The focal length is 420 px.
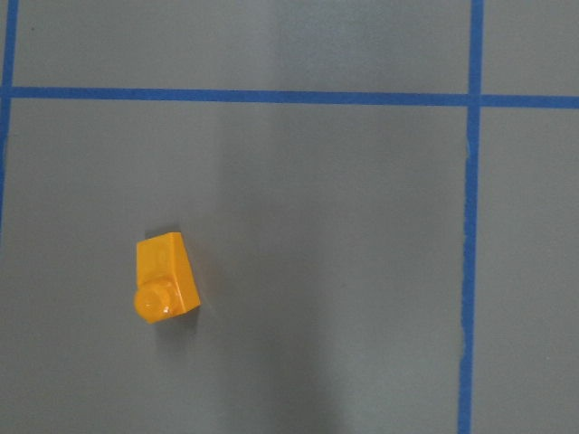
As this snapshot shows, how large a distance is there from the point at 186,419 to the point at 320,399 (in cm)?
11.2

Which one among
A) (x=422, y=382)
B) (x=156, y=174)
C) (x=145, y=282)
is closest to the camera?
(x=145, y=282)

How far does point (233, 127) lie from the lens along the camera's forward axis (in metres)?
0.35

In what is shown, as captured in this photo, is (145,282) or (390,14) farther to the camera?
(390,14)

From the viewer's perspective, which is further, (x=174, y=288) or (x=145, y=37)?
(x=145, y=37)

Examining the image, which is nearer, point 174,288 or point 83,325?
point 174,288

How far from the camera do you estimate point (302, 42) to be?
348 mm

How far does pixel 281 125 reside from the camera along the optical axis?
347 millimetres

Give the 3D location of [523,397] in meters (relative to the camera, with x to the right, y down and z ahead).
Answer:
(0.181, 0.141, 0.323)

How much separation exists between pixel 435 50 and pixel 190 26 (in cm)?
20.5

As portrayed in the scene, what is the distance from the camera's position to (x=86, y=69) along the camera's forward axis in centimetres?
36.4

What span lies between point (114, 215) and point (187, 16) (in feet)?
0.59

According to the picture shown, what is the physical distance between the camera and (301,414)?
338mm

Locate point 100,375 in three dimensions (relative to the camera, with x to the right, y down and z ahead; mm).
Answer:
(-160, 135, 353)

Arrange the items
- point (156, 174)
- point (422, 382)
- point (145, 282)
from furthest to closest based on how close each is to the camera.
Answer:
point (156, 174) → point (422, 382) → point (145, 282)

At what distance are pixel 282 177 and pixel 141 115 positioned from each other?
0.437 feet

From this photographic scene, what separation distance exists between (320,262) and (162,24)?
9.60 inches

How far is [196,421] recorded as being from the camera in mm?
345

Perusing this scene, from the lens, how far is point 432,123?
0.34 m

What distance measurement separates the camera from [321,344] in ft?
1.11

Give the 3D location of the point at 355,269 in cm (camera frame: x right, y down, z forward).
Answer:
(5.2, 4.4, 33.8)

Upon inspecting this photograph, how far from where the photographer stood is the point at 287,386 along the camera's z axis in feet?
1.11
